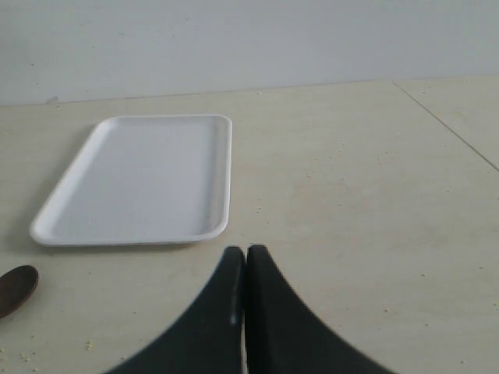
Operator: What forward distance along the approach axis separates the fingertips from the wooden spoon at (19,282)? Round it.
Robot: 17 centimeters.
Operator: On which side, left or right, of the fingers is the white tray at (148,178)?
Robot: Left.
Operator: lateral/vertical alignment correction for the wooden spoon at (19,282)
Round it.
Robot: Left: 19 centimeters and down: 13 centimeters.
